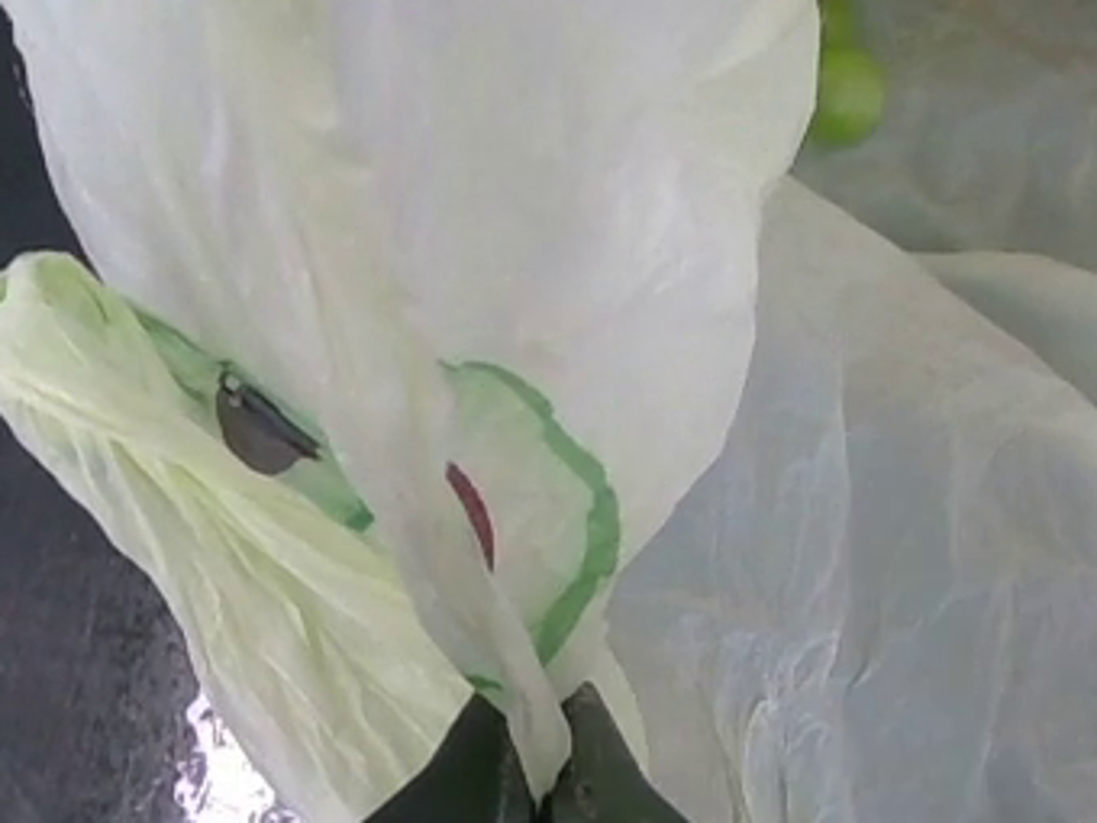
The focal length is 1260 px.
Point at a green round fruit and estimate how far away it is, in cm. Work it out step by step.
Position in the image: (853, 79)
Endpoints: (843, 144), (857, 48)
Apparent size = √((857 − 843)² + (144 − 48)²) = 97 px
Physical size ≈ 2.1 cm
Distance from the camera = focal length × physical size / apparent size = 1260 × 2.1 / 97 = 27.3 cm
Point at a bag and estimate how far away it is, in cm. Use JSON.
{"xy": [1059, 595], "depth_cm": 27.0}
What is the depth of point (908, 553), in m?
0.273
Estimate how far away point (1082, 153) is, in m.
0.281
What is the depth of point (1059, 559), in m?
0.269
